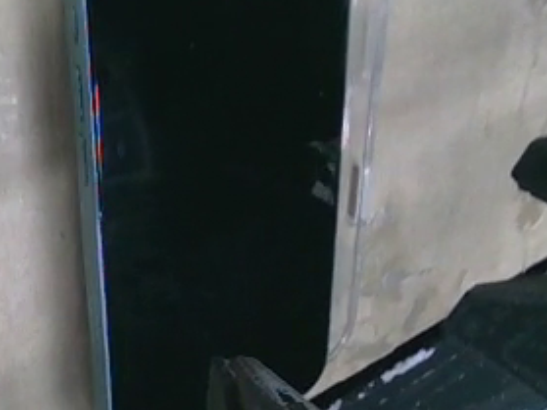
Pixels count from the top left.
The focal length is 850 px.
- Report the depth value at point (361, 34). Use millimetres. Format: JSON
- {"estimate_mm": 234}
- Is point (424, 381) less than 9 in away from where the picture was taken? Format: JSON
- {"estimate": false}
